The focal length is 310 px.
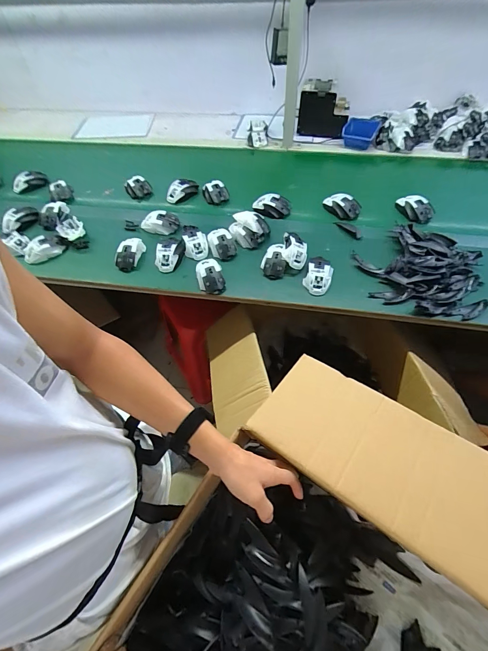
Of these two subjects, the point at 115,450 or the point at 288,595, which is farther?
the point at 288,595

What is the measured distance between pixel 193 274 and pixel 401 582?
74.0 centimetres

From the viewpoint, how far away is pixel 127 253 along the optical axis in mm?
857

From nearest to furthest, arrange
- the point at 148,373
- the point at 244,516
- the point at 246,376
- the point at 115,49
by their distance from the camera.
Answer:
the point at 148,373 → the point at 244,516 → the point at 246,376 → the point at 115,49

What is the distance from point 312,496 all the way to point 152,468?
0.903ft

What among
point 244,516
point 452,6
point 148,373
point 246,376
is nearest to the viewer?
point 148,373

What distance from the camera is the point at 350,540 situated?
49.9 cm

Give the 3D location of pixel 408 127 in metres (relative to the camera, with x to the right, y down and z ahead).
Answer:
(0.604, -0.724, 1.151)

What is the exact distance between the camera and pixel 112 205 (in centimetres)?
103.3

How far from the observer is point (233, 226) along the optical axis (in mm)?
890

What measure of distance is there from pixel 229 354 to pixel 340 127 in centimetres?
100.1

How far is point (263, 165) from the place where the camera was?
1.202 m

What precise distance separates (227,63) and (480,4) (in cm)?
83.5

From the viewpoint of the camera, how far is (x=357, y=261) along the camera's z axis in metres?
0.835

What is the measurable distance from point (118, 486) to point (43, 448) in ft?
0.383

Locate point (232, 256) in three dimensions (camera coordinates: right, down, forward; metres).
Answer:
(-0.032, -0.189, 0.867)

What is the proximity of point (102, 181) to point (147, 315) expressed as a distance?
2.051 feet

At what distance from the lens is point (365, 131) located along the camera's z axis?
116.5cm

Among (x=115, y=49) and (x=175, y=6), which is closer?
(x=175, y=6)

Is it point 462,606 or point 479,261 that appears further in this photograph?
point 479,261

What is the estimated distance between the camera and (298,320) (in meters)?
1.047

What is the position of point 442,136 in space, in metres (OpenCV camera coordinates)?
(0.723, -0.687, 1.144)

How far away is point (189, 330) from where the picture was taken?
111.5 cm
